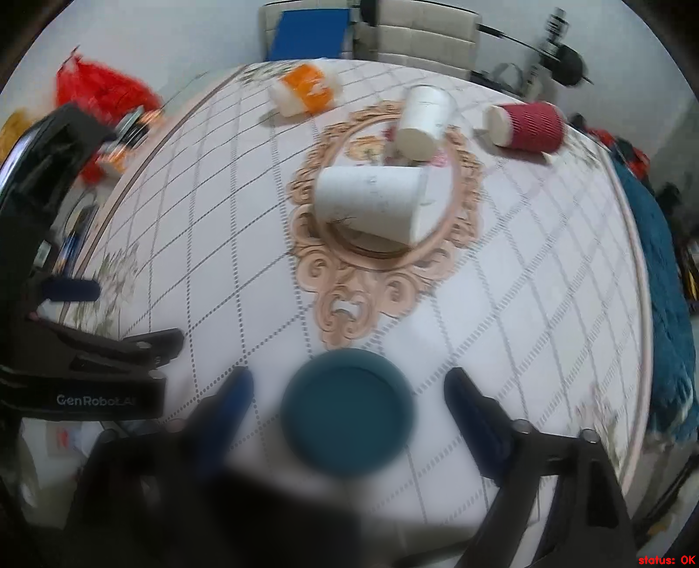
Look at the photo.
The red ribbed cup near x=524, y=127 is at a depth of 25 cm.
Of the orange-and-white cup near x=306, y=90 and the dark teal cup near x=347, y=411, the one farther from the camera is the orange-and-white cup.
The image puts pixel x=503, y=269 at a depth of 24 cm.
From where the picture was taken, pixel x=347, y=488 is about 18 cm away.
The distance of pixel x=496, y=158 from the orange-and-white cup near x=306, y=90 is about 27 cm.
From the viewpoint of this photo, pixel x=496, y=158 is 29 cm away.
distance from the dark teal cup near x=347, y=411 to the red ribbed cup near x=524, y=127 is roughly 39 cm
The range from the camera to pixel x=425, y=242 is 25 cm.
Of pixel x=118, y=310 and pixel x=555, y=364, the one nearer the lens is pixel x=555, y=364.
